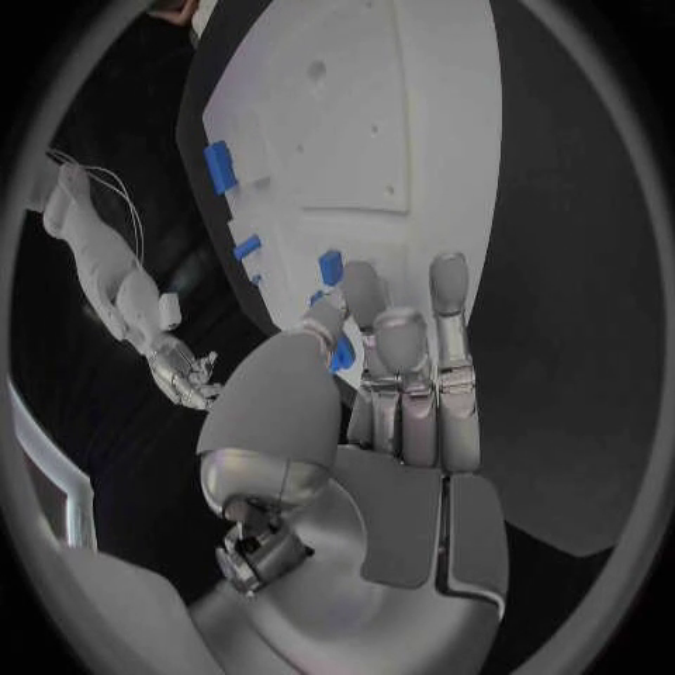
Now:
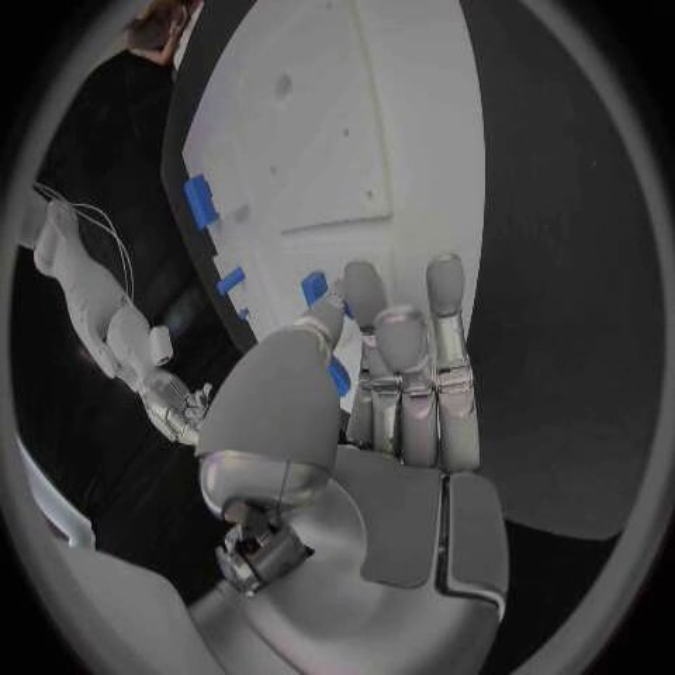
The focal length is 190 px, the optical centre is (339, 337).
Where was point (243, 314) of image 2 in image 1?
[256, 280]
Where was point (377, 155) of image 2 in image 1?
[402, 155]
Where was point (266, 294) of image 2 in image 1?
[281, 264]
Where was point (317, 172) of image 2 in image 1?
[343, 159]
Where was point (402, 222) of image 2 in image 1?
[419, 220]
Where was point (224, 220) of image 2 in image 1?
[243, 187]
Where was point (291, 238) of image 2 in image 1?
[312, 215]
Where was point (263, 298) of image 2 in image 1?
[278, 268]
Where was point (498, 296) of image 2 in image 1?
[498, 301]
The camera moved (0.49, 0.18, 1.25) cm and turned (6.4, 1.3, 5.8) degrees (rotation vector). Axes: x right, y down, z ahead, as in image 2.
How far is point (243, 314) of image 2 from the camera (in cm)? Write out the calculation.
Same point in image 1: (256, 280)
Lens distortion: too large to triangulate
Depth ≈ 28.1 cm
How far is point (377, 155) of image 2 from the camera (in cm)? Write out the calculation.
Same point in image 1: (402, 155)
Lens distortion: too large to triangulate
Depth ≈ 7.8 cm
